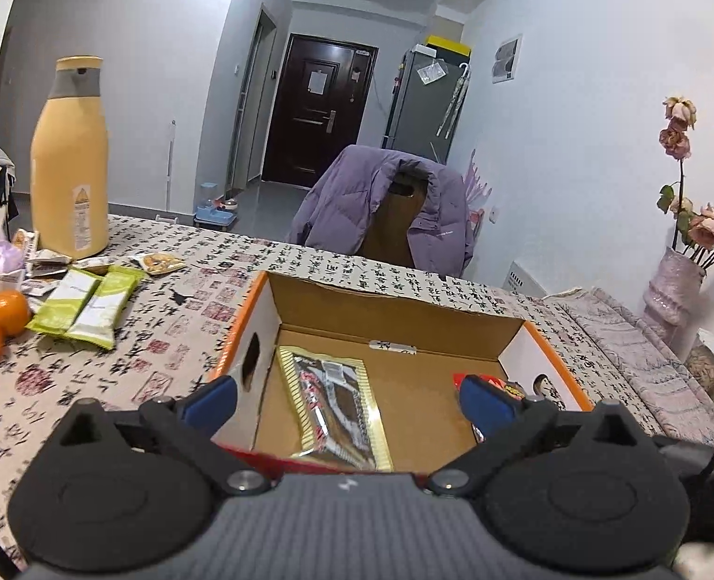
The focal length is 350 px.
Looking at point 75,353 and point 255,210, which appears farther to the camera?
point 255,210

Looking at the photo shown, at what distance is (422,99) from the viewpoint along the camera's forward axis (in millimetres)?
2666

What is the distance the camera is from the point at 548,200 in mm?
1351

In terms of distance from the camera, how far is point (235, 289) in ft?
1.498

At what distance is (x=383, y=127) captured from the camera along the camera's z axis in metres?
4.374

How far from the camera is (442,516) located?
4.8 centimetres

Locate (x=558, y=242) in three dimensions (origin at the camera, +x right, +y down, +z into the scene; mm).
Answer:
(823, -192, 1248)

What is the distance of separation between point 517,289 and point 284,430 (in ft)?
4.753

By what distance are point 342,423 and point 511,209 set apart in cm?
171.2

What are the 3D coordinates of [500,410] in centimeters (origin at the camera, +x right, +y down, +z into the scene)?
(4.8, 4.0, 10.4)

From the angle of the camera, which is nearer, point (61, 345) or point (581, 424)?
point (581, 424)

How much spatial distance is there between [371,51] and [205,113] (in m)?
2.767

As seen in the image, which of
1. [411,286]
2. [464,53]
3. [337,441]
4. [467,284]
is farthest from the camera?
[464,53]

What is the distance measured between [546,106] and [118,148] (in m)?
3.040

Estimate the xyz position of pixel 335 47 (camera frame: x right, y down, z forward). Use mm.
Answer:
(-262, -3207, 3817)

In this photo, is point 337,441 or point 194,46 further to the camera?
point 194,46

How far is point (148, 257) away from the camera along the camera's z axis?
0.449 metres

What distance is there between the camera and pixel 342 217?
1.150 meters

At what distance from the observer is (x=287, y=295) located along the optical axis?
383mm

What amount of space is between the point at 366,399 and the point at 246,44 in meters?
3.409

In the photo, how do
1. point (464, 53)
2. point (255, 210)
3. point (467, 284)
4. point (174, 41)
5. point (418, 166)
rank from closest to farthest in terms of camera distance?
1. point (467, 284)
2. point (418, 166)
3. point (174, 41)
4. point (464, 53)
5. point (255, 210)

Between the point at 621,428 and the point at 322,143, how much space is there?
4830 millimetres

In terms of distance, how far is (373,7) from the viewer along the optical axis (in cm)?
336.5
